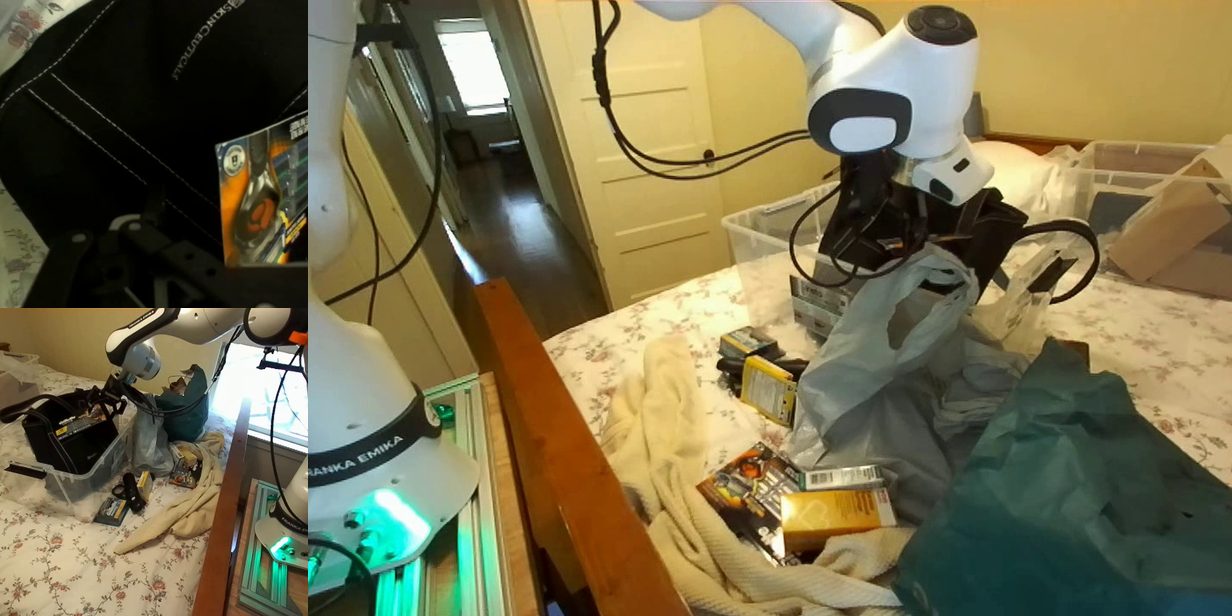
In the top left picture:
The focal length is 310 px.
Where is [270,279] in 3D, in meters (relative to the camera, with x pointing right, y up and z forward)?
(0.034, -0.036, 0.087)

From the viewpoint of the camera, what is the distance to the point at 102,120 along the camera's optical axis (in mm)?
285

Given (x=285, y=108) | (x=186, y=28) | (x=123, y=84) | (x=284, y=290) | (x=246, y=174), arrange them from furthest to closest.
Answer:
(x=123, y=84) > (x=186, y=28) > (x=285, y=108) > (x=246, y=174) > (x=284, y=290)

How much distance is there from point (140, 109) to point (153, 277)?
7.94 inches

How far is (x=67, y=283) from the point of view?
9.0 centimetres

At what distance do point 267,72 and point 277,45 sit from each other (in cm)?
2.2

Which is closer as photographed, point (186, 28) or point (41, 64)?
point (186, 28)

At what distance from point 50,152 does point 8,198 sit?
11.6cm

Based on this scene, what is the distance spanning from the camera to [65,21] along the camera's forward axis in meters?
0.31

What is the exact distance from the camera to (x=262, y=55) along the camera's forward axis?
22.6 centimetres

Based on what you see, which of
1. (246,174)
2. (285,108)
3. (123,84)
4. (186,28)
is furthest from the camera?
(123,84)

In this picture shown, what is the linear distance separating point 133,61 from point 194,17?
67 mm

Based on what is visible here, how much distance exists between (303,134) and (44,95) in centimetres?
21.4

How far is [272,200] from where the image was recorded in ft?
0.57

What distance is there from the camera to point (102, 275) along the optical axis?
0.374ft

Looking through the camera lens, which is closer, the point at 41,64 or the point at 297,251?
the point at 297,251

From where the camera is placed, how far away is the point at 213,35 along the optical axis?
0.785ft

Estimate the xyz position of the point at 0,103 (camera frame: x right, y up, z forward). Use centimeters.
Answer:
(-12.6, 4.2, 27.8)

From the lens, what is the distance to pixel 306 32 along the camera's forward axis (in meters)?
0.23

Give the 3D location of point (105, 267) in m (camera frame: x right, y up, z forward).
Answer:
(-0.017, -0.040, 0.114)

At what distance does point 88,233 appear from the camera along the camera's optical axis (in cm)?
11.5

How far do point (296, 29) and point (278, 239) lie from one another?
0.16 meters
